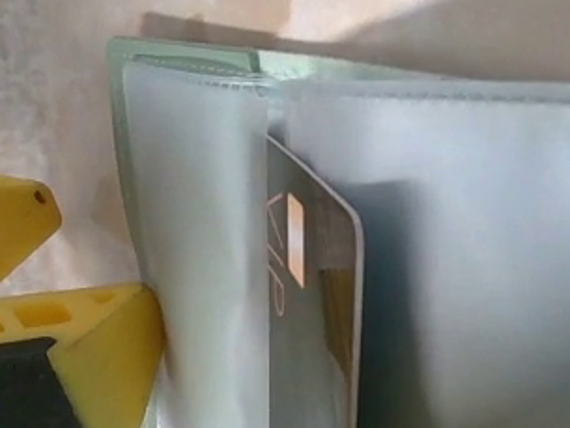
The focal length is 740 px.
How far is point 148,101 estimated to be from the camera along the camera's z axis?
15.3 centimetres

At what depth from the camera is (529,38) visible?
7.4 centimetres

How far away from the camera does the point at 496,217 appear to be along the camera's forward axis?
7.2 centimetres

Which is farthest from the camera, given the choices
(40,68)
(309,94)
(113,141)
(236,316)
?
(40,68)

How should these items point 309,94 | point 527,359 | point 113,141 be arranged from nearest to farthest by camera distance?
point 527,359
point 309,94
point 113,141

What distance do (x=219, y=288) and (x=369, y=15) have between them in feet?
0.194

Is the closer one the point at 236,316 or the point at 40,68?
the point at 236,316

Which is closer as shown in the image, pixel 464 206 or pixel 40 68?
pixel 464 206

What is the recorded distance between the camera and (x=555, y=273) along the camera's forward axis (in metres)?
0.067

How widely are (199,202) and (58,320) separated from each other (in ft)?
0.127

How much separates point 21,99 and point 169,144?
15.7cm

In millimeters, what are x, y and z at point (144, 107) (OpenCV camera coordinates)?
(-28, -21, 154)

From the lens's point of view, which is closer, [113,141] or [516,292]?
[516,292]

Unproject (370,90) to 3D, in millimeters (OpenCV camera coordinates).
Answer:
(10, -14, 88)

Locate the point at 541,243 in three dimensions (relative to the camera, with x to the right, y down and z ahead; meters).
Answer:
(0.024, 0.003, 0.068)

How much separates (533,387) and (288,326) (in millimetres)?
46

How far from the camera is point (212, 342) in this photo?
14.2 centimetres

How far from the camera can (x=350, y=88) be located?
9.2 cm

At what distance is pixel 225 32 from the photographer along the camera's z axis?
13.2 centimetres

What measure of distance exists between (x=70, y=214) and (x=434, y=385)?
0.599ft

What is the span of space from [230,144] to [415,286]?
1.96 inches

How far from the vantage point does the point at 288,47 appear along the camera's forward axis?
114 mm

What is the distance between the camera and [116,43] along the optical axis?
17.3cm
